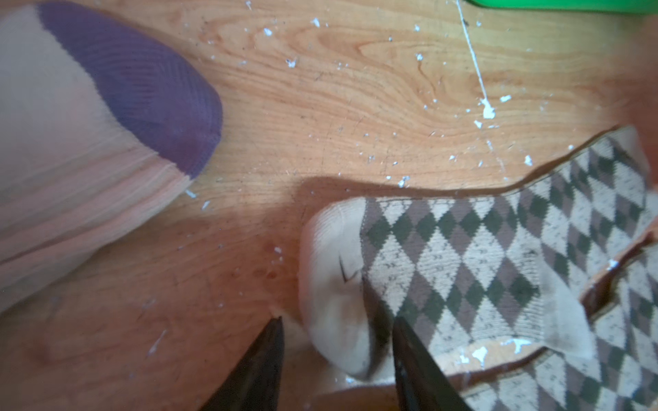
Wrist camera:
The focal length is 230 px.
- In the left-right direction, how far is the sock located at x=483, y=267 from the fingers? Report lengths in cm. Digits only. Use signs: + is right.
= 8.3
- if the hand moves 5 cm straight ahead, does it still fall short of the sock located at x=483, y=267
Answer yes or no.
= No.
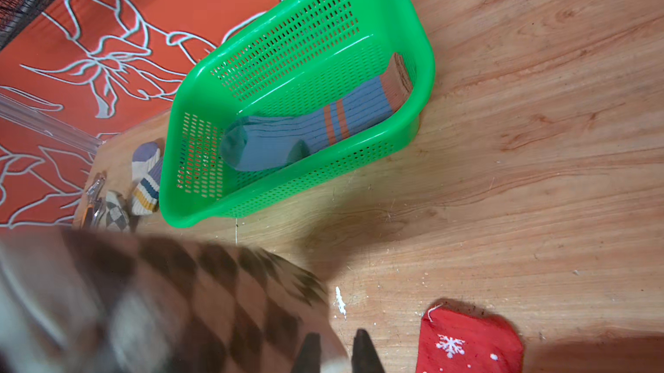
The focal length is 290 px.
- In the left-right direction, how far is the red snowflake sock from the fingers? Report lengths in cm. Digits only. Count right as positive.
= 11.1
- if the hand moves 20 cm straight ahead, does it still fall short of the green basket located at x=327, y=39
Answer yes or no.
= Yes.
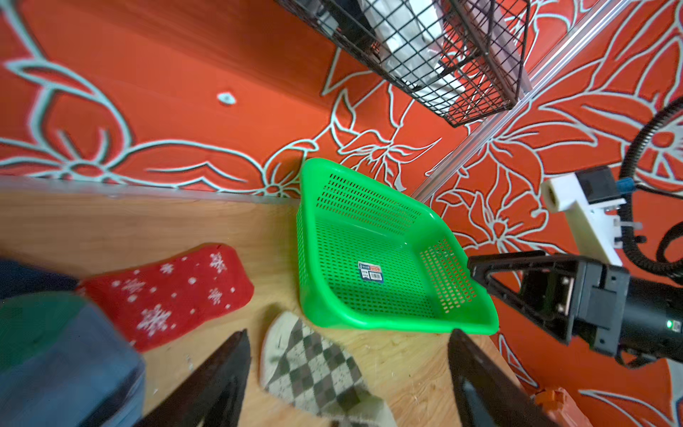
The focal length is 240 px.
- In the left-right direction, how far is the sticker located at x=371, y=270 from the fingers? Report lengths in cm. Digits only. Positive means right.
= 4.8
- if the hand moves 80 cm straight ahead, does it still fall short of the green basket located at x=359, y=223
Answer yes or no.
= No.
